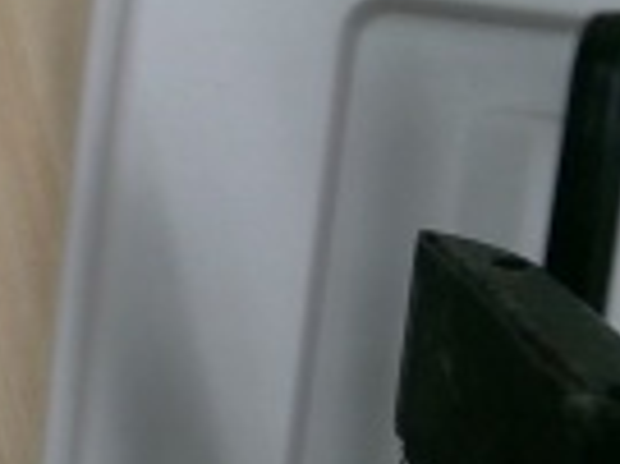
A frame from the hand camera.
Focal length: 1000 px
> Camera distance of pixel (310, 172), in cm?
15.8 centimeters
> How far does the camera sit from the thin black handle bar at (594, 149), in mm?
125 millimeters
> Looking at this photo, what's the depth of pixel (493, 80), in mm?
166 millimeters
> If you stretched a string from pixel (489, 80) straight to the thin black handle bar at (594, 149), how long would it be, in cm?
4.3 centimeters
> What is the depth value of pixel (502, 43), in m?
0.165 meters
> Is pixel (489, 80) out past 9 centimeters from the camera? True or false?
true
